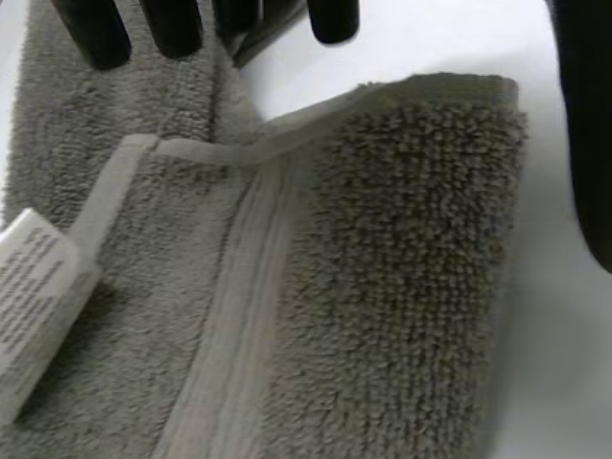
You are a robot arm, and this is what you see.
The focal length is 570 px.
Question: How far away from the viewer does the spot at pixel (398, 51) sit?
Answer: 30cm.

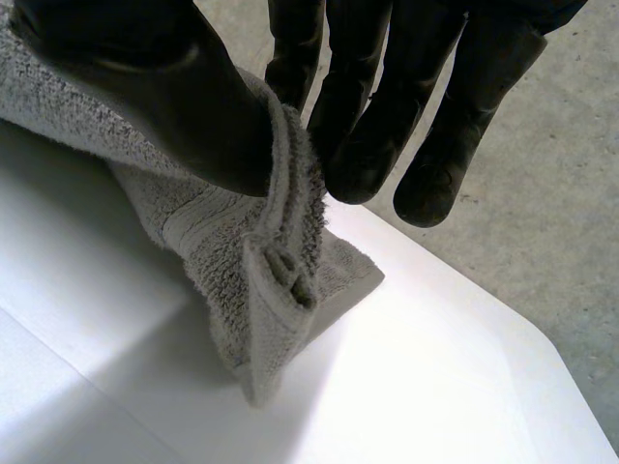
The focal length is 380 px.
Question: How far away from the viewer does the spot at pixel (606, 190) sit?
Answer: 55cm.

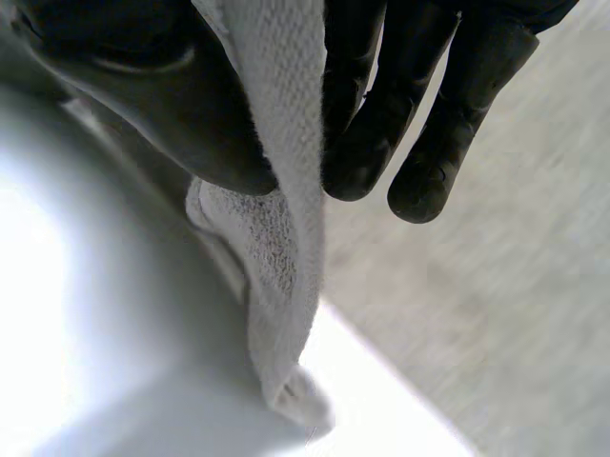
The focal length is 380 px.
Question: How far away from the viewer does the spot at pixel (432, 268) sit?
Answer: 55cm.

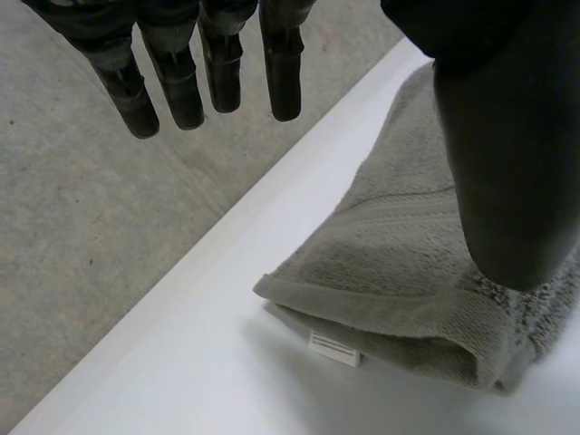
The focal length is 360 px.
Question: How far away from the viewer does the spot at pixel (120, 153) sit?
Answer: 58cm.

